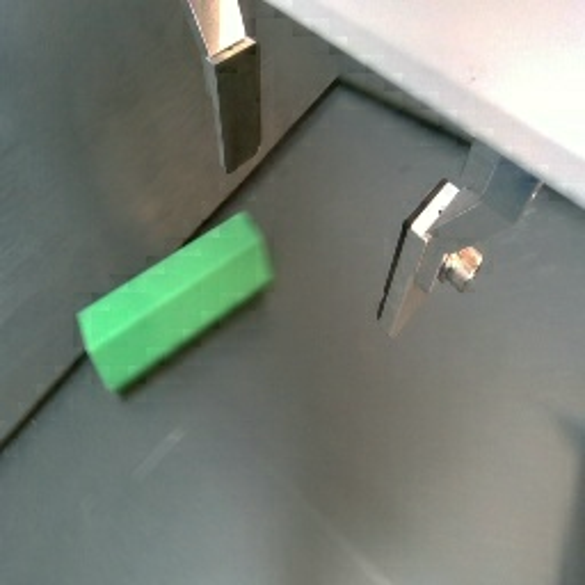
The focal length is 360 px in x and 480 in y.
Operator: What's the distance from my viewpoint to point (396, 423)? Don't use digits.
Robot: Nineteen centimetres
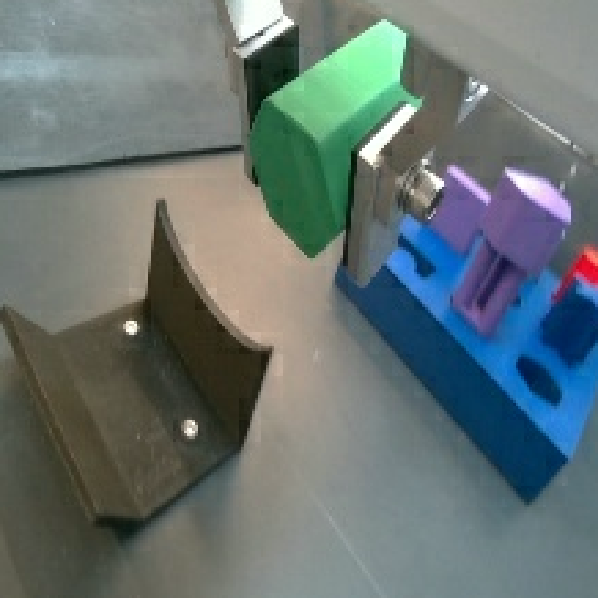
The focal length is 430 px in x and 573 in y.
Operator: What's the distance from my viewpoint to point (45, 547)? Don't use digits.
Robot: Twenty-two centimetres
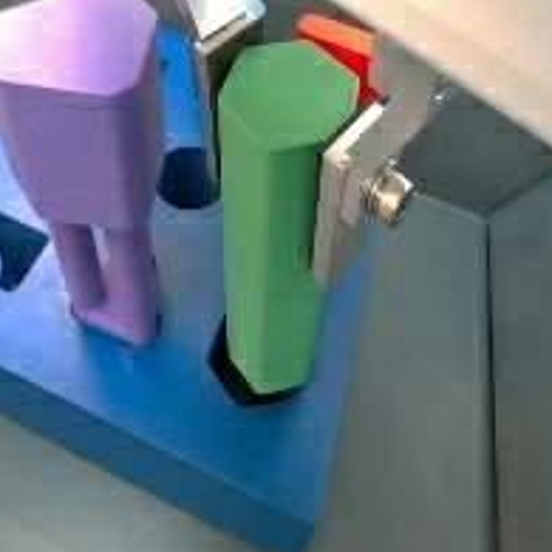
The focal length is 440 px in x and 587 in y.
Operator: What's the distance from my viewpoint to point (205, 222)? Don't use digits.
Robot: Twenty-four centimetres
